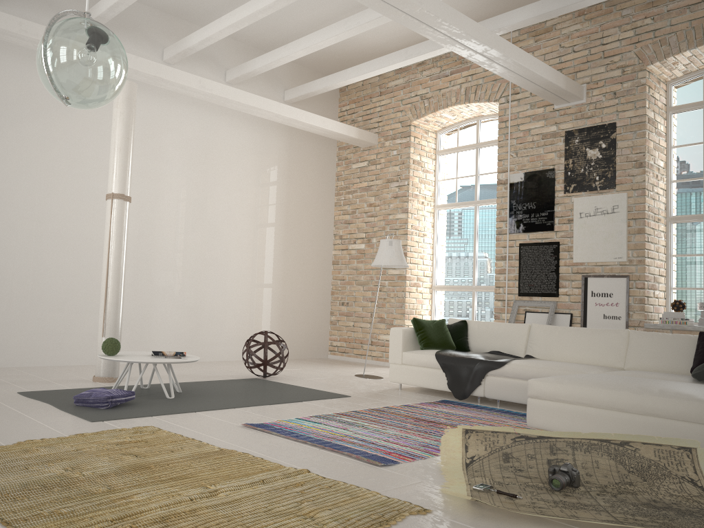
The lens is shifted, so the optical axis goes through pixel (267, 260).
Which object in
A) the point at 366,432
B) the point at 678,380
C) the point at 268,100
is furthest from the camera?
the point at 268,100

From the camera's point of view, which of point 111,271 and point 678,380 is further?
point 111,271

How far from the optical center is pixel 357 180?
1013 cm

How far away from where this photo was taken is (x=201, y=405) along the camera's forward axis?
5.02 metres

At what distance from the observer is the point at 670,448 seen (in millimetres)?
3294

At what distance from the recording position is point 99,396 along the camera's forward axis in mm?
4627

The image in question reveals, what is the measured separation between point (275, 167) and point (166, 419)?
232 inches

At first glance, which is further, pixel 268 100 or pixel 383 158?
pixel 383 158

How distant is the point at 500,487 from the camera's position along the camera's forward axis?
10.1ft

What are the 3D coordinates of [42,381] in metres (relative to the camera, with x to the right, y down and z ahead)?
(-2.21, 1.18, 6.02)

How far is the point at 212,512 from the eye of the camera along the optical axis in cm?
250

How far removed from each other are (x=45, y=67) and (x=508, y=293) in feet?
21.5

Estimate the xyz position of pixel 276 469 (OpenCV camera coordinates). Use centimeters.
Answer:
(5, 109, 319)

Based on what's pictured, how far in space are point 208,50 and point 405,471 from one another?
7154 mm

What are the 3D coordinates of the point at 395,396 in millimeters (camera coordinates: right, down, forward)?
(1284, 1357, 6140)

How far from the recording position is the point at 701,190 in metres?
6.99

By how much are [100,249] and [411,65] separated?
5.48 m

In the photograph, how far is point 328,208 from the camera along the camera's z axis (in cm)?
1039

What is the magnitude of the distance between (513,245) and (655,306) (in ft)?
5.65

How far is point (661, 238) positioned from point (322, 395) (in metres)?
4.46

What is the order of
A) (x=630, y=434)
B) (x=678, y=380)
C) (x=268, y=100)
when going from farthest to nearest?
1. (x=268, y=100)
2. (x=678, y=380)
3. (x=630, y=434)

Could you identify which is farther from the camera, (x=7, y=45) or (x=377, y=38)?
(x=377, y=38)

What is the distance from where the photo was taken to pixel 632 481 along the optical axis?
10.5ft
